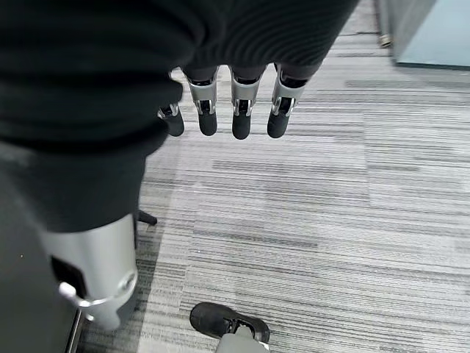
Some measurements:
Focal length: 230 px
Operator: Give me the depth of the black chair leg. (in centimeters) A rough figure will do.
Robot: ~60 centimeters
